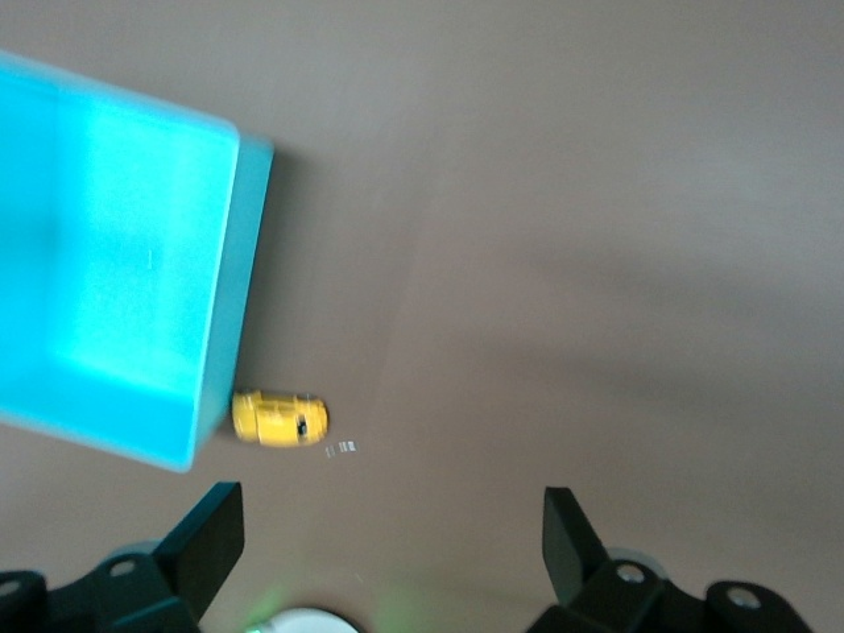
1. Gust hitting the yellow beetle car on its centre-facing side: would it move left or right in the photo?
left
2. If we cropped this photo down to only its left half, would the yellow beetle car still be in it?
yes
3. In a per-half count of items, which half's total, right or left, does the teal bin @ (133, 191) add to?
left
